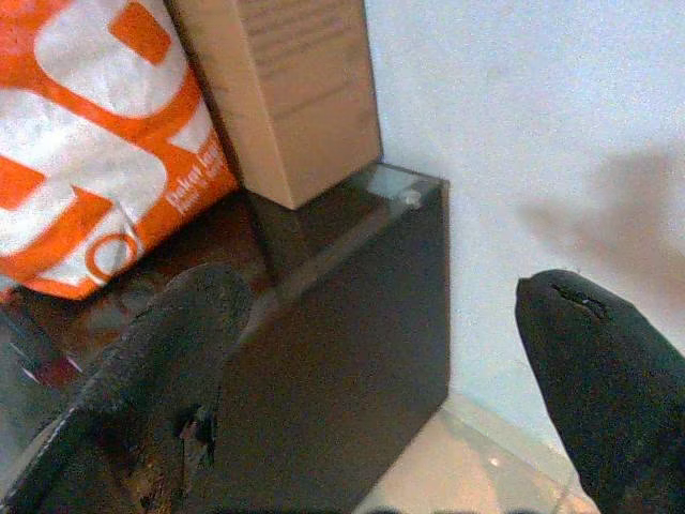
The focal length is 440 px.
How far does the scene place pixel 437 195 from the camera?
1.721ft

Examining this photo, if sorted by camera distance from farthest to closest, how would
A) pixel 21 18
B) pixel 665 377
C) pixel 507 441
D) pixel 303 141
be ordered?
pixel 507 441, pixel 303 141, pixel 21 18, pixel 665 377

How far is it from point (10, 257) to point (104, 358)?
1.467ft

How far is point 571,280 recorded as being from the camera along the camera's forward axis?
88 mm

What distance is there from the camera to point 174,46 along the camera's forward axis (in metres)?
0.417

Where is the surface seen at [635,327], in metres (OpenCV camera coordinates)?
(0.049, 0.012, 0.072)

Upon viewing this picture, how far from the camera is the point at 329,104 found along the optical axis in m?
0.480

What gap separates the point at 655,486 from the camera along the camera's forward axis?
62mm

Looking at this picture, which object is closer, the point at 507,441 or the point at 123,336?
the point at 123,336

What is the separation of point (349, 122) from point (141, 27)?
232 millimetres

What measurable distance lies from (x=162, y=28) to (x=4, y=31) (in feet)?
0.398

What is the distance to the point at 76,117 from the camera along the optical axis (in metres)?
0.380

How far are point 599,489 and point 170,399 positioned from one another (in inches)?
2.85

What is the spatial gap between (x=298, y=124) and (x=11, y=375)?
14.20 inches

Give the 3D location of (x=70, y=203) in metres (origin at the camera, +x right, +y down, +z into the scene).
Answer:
(-0.261, -0.052, 0.409)

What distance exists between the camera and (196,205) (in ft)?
1.633

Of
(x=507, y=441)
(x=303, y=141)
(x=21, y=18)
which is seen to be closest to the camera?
(x=21, y=18)

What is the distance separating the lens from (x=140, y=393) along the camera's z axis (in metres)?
0.062

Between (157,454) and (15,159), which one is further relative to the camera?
(15,159)

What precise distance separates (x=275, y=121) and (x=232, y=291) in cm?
37.6

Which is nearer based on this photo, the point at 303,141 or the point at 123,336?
the point at 123,336

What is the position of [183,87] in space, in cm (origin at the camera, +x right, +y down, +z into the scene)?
(-16.2, -17.3, 43.4)

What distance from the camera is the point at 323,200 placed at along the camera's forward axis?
519 millimetres
